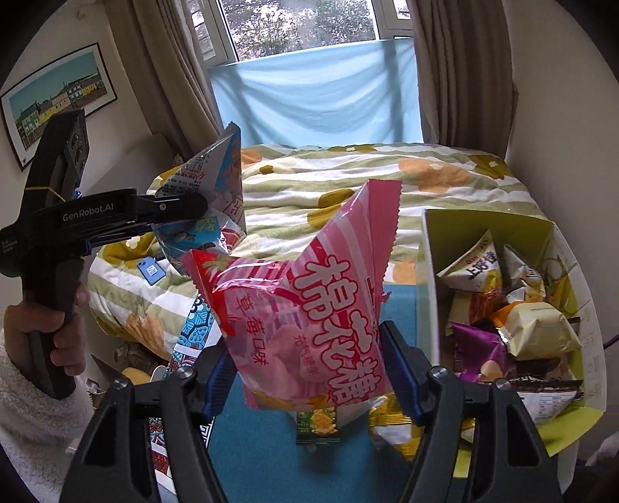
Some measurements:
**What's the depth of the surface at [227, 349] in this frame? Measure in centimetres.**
9.0 cm

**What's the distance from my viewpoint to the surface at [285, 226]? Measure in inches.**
30.8 in

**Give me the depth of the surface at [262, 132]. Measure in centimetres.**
132.0 cm

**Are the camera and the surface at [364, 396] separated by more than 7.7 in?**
no

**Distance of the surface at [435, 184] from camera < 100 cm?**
yes

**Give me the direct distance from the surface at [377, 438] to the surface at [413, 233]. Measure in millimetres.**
559 mm

